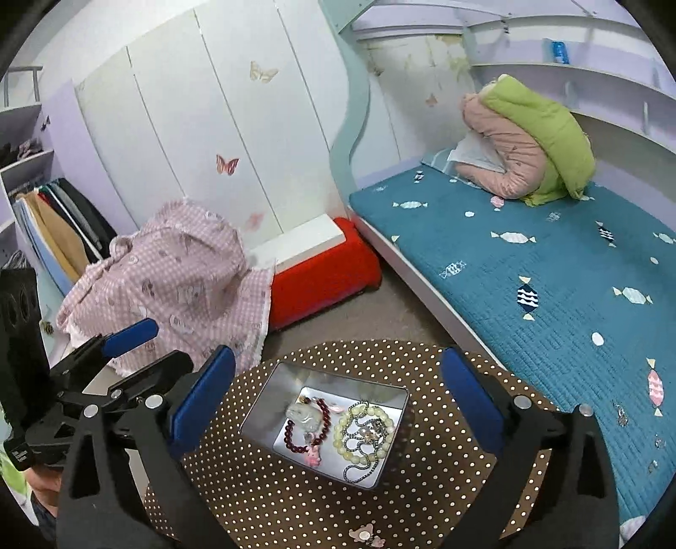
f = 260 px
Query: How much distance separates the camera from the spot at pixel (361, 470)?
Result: 20.5 centimeters.
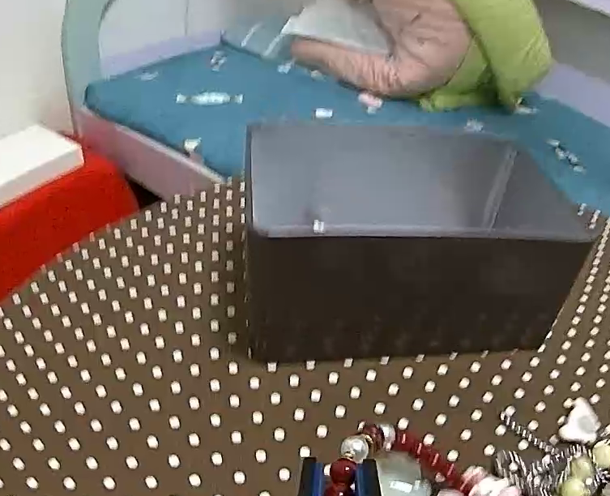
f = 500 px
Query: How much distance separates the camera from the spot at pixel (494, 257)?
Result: 18.2 centimeters.
